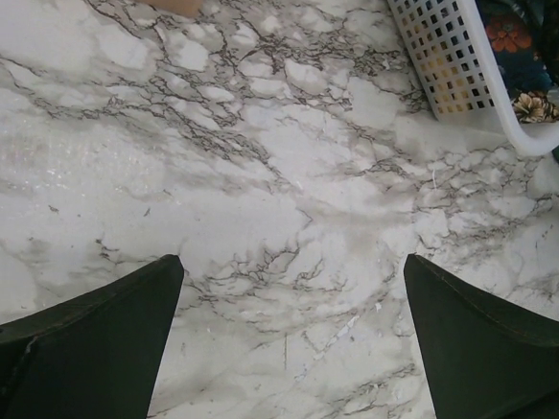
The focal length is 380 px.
[request] Does aligning the hand with the white basket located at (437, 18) involve moving right?
[reply] Yes.
[request] Along the direction of approach, how far does the white basket lie ahead of the tips?
[reply] 21.2 cm.
